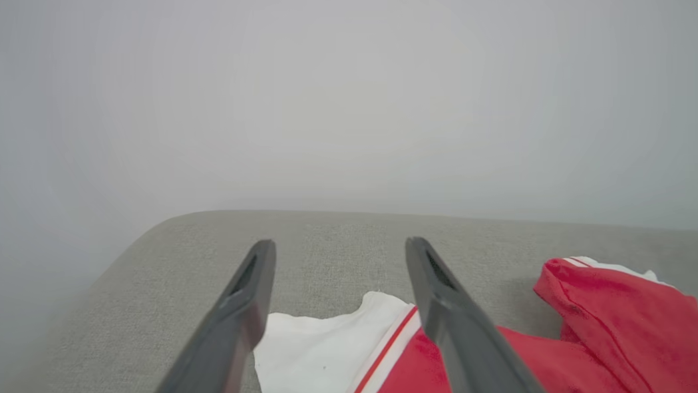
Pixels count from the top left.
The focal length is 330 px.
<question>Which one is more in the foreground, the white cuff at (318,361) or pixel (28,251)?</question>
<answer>the white cuff at (318,361)</answer>
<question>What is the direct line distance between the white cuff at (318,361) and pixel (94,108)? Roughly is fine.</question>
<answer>0.62 m</answer>
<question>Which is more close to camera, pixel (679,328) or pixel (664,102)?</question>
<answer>pixel (679,328)</answer>
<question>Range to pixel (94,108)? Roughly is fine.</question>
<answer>0.57 m</answer>
